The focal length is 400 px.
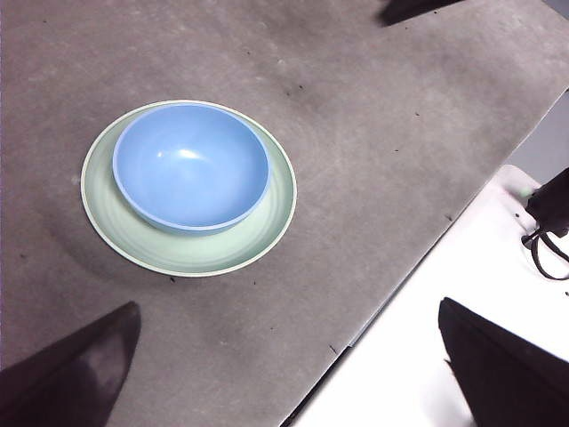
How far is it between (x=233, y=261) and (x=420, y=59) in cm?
44.0

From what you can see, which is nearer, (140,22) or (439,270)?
(439,270)

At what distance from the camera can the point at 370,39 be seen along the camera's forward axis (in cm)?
60.4

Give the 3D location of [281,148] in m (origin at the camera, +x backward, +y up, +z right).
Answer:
(-0.436, 0.071, -0.011)

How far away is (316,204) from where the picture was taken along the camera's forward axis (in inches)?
17.29

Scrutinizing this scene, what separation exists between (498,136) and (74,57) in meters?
0.548

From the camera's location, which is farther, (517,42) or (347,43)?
(517,42)

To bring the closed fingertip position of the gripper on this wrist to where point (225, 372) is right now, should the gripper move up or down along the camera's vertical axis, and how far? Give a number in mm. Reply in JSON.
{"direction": "down", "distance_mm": 102}

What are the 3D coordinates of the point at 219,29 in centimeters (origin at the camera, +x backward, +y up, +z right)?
(-53.3, 24.2, -9.5)

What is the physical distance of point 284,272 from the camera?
1.289 ft

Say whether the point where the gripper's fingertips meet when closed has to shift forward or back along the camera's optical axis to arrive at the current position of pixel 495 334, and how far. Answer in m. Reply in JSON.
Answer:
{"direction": "back", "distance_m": 0.027}

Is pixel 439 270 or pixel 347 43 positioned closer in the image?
pixel 439 270

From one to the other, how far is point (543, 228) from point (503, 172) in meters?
0.088

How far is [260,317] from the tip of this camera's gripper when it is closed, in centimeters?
25.2

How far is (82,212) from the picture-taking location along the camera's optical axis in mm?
375

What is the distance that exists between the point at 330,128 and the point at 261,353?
0.915 feet

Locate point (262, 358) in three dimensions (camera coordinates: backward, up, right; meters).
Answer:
(-0.348, -0.124, -0.025)

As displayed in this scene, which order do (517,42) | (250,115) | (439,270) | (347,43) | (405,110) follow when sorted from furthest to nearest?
1. (517,42)
2. (347,43)
3. (405,110)
4. (250,115)
5. (439,270)

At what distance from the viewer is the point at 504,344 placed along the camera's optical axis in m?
0.091

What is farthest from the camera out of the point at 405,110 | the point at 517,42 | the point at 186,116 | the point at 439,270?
the point at 517,42

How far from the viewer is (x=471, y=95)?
0.598 meters

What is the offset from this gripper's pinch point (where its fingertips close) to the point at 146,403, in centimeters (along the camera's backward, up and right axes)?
(-18.8, -11.6, -11.2)

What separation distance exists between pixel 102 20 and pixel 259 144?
0.270 metres

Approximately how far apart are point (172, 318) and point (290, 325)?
0.104m

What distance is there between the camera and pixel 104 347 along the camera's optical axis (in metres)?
0.102

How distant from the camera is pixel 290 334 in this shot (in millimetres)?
364

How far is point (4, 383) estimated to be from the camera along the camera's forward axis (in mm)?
79
